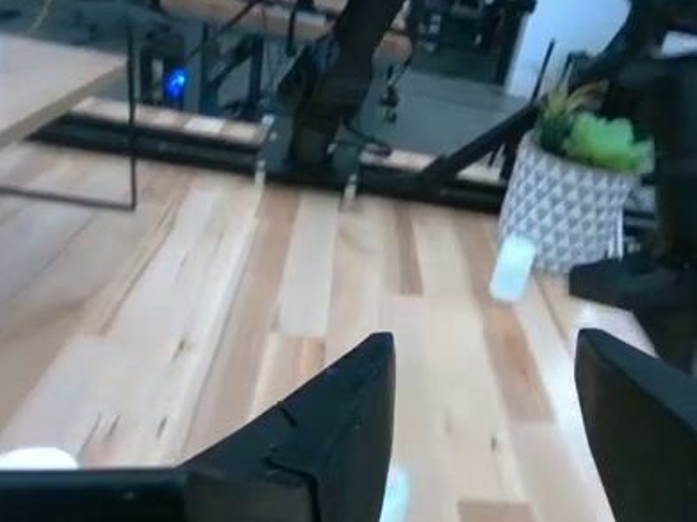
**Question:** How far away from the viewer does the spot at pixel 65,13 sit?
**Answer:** It's about 354.7 centimetres away.

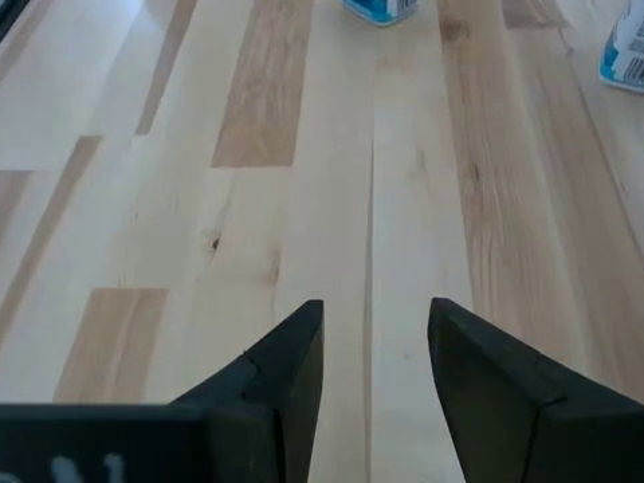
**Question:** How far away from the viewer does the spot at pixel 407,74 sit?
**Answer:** It's about 26.9 centimetres away.

